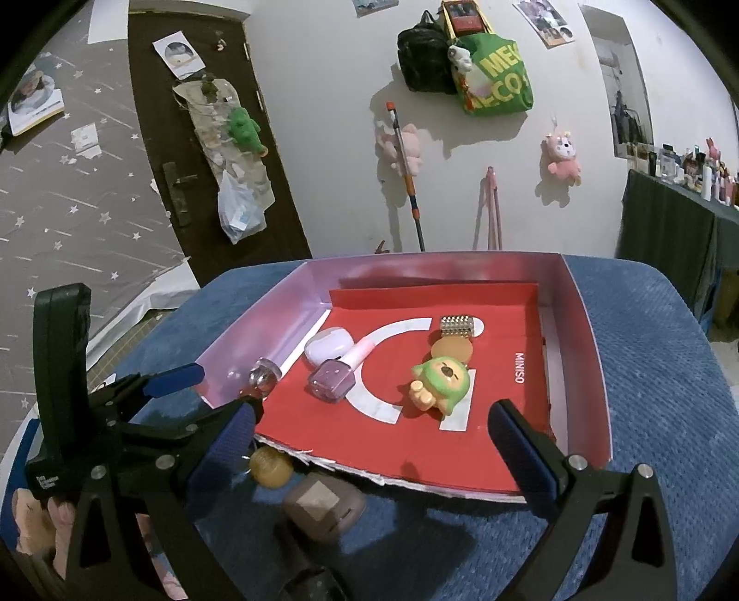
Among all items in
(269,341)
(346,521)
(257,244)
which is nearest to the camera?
(346,521)

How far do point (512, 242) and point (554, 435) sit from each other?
135.8 centimetres

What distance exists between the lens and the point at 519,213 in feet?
3.869

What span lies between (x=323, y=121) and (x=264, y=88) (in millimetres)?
436

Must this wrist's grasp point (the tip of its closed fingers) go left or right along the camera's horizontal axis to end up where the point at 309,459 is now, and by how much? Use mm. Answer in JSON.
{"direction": "left", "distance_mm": 39}

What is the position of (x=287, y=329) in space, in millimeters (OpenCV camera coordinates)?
(-105, 10, 349)

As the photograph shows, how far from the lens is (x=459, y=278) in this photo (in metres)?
0.297

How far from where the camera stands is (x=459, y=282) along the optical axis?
0.300 m

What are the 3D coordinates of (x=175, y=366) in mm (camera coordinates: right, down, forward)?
(-312, 73, 372)

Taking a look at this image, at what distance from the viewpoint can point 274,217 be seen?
52.43 inches

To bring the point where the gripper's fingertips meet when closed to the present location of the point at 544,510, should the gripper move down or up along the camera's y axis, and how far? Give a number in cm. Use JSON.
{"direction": "down", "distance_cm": 1.9}

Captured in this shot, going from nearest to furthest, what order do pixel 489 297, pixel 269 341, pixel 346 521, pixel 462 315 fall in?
pixel 346 521 < pixel 462 315 < pixel 489 297 < pixel 269 341

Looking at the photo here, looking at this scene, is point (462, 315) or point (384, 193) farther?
point (384, 193)

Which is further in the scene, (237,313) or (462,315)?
(237,313)

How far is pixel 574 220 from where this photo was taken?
3.557 ft

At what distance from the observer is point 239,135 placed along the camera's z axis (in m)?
0.933

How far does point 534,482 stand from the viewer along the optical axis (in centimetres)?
6.6

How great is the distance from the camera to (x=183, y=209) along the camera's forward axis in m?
0.814

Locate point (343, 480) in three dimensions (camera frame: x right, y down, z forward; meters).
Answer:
(-0.018, 0.107, 0.169)

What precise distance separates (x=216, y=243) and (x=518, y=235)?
139.5 centimetres

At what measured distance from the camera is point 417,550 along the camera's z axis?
12.9 centimetres

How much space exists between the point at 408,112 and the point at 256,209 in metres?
0.816

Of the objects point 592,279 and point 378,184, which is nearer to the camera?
point 592,279

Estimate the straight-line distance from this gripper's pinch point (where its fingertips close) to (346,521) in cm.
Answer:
9.2

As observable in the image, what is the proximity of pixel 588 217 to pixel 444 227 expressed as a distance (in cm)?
78.8

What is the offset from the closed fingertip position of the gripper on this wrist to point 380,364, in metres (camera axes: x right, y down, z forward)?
(0.009, 0.006, 0.147)

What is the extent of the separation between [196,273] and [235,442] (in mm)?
1020
